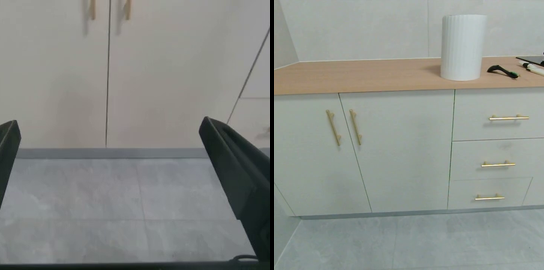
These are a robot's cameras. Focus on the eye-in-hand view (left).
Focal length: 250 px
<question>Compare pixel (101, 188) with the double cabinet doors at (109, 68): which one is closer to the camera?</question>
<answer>The double cabinet doors at (109, 68).</answer>
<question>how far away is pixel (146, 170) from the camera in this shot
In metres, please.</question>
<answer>Approximately 0.928 metres.</answer>
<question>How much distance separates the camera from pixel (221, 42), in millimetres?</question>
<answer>Approximately 647 millimetres.</answer>
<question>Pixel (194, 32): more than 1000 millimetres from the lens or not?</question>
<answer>No.</answer>
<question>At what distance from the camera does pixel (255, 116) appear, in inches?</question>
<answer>Approximately 32.6 inches.</answer>
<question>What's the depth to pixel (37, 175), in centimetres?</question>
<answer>Approximately 84.5 centimetres.</answer>
